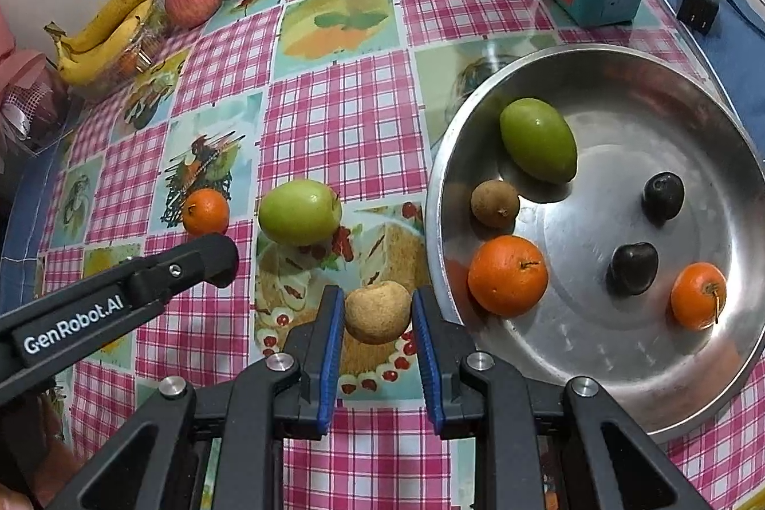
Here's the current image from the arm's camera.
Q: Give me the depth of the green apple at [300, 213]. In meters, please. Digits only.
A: 0.190
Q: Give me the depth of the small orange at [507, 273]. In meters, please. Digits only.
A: 0.149
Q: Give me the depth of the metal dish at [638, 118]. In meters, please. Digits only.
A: 0.184
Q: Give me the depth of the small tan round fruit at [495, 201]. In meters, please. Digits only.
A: 0.175
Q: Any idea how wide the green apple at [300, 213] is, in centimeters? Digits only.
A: 5.0
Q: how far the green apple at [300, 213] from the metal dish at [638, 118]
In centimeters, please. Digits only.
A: 22.9
